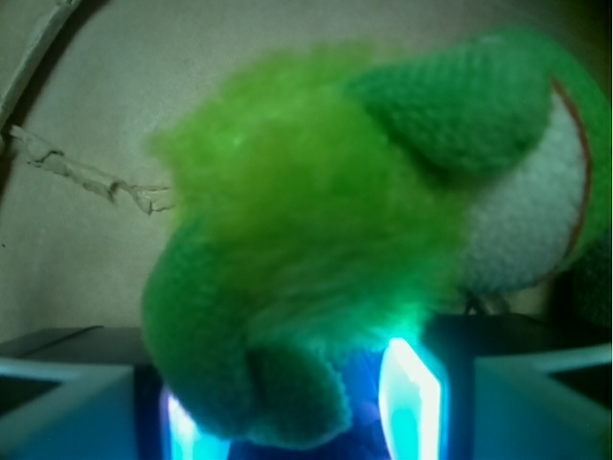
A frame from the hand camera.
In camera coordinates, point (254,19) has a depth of 0.069m.
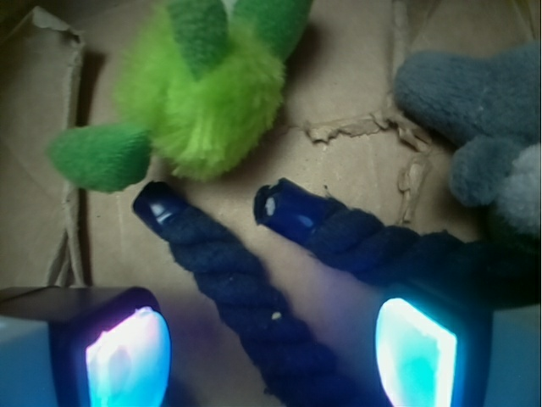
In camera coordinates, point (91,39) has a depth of 0.103m.
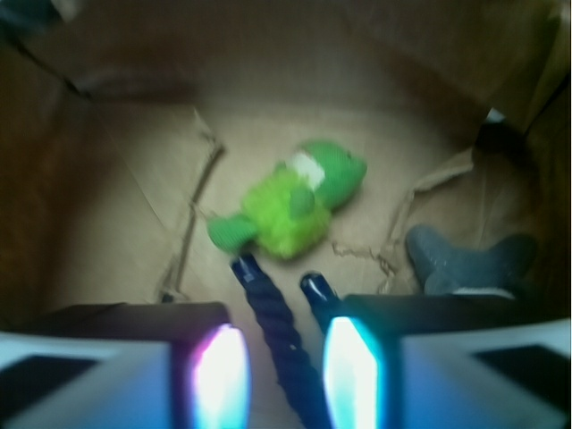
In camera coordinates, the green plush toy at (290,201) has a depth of 0.132m.
